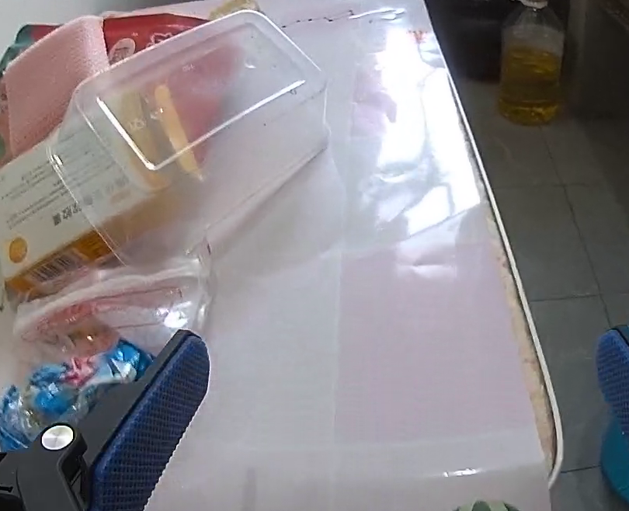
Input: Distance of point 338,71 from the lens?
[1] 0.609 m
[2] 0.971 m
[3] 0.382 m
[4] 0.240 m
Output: [3] 0.382 m
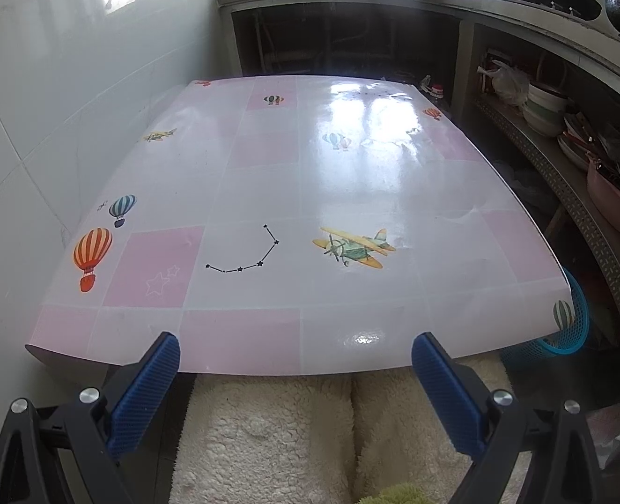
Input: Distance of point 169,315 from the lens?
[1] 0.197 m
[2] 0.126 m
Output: [1] 0.197 m
